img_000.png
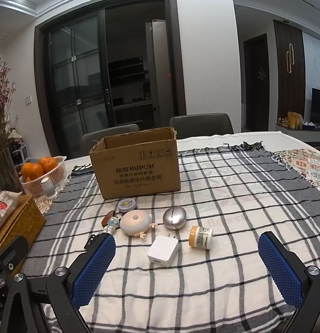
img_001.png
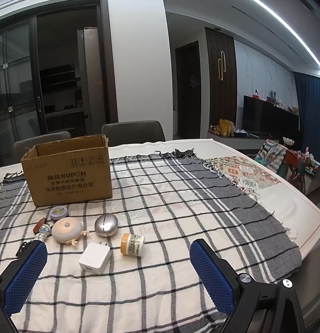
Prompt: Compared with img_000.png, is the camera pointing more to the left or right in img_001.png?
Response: right

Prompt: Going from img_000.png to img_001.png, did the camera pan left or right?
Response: right

